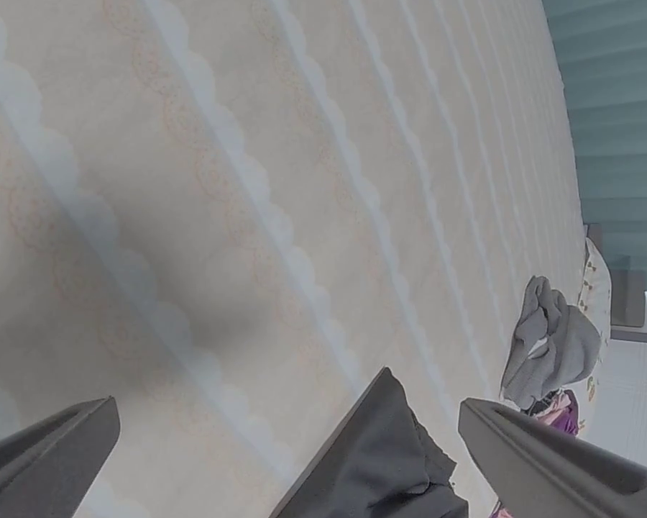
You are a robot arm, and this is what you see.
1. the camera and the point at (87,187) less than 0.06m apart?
No.
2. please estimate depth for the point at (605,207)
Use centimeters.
143.3cm.
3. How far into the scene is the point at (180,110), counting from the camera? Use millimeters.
152mm.
